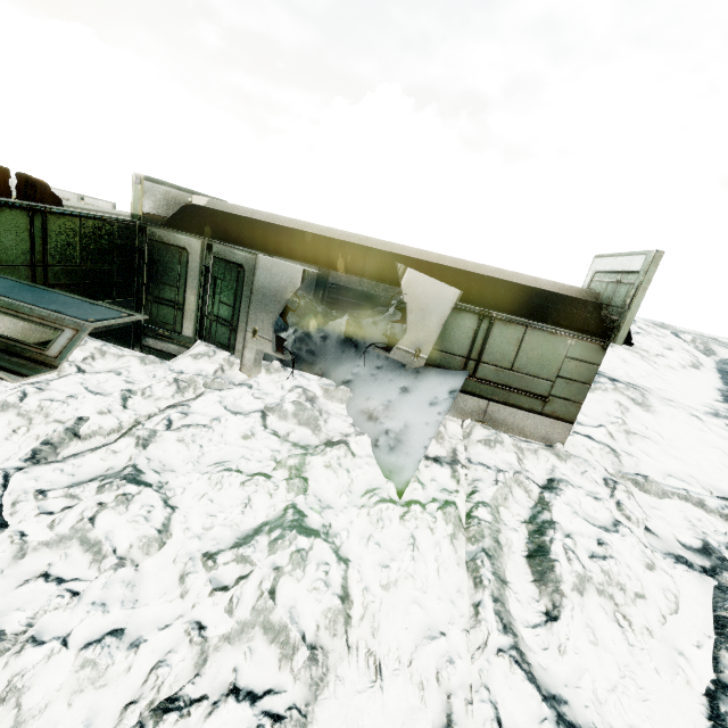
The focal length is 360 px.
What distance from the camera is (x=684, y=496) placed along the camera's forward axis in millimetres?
7168

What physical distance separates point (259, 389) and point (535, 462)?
19.0 ft

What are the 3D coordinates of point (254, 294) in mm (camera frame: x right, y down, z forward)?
(-2286, -1457, 7582)

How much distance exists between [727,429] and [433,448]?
957 cm

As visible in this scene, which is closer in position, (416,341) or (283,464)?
(283,464)

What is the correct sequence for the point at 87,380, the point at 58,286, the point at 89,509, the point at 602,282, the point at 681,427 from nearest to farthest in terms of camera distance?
1. the point at 89,509
2. the point at 87,380
3. the point at 58,286
4. the point at 602,282
5. the point at 681,427

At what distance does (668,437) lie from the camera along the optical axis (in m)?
9.23

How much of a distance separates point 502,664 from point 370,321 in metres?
7.32

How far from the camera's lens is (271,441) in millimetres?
6195

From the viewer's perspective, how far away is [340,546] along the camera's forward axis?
15.3 ft

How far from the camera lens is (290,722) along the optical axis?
317cm

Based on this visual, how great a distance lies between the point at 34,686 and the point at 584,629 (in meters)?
5.61

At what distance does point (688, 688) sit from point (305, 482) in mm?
5125

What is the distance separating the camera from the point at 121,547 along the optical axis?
410 cm

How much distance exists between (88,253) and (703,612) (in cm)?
1223

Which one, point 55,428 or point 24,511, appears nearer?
point 24,511

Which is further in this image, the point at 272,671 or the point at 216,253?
the point at 216,253

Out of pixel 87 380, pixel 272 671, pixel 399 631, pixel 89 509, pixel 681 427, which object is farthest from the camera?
pixel 681 427

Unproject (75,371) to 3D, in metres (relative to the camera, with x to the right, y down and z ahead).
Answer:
(-5.45, 0.14, 6.88)

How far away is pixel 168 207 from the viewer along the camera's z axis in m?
9.52

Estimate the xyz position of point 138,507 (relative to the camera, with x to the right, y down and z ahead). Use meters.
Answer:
(-2.79, 1.78, 4.49)

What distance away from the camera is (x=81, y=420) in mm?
5758

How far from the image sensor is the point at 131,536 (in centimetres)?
423
